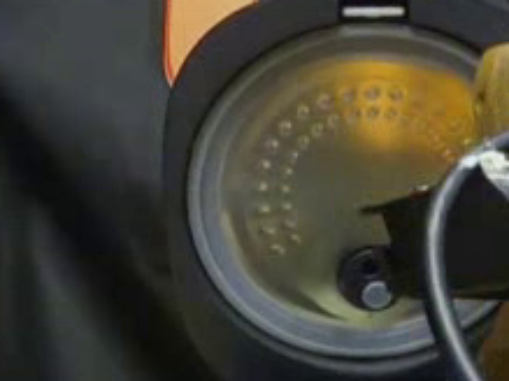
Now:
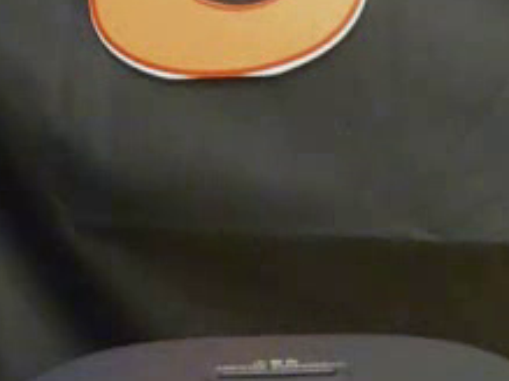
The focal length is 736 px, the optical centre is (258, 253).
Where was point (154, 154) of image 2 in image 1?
hidden
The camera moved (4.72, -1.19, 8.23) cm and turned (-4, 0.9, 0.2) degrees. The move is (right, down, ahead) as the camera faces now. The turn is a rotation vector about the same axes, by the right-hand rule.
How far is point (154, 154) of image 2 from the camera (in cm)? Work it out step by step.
Match in image 1: hidden, so can't triangulate
Depth ≈ 63.4 cm
